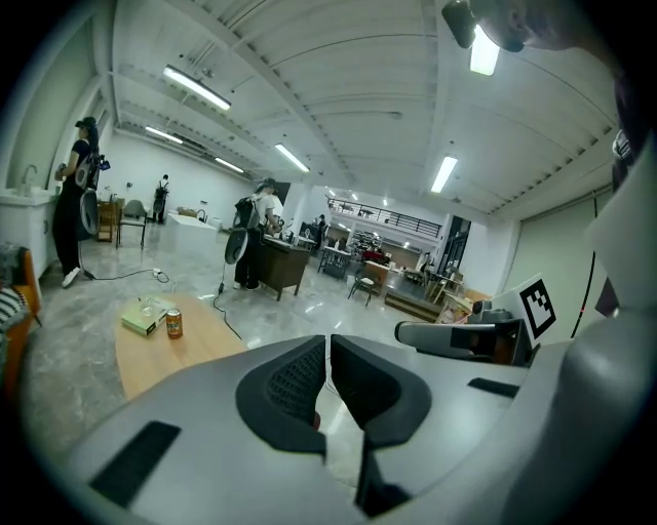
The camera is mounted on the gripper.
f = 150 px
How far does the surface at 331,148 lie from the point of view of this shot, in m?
Roughly 3.006 m.
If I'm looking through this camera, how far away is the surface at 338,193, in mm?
The depth is 5065 mm.
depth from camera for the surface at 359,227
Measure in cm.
Looks like 537.2 cm.
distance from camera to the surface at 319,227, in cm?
It's about 513.9 cm away.
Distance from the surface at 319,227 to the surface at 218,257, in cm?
Somewhere around 320.6 cm.
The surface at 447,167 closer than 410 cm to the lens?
yes
